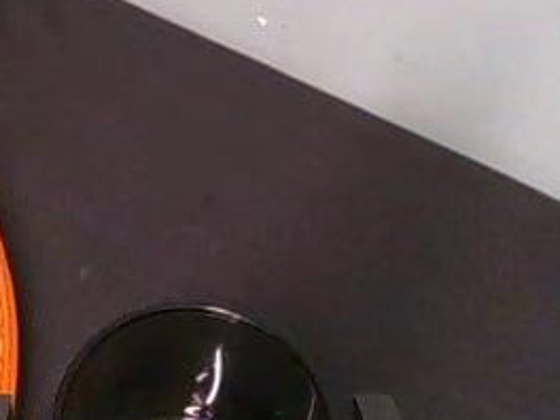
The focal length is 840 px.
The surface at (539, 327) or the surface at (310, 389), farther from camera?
surface at (539, 327)
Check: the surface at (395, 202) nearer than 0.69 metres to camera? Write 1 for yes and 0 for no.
1
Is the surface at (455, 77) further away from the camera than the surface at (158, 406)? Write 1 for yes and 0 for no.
1
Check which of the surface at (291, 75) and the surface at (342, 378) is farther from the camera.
surface at (291, 75)
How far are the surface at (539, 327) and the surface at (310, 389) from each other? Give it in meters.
0.132
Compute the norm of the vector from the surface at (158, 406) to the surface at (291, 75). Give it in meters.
0.182
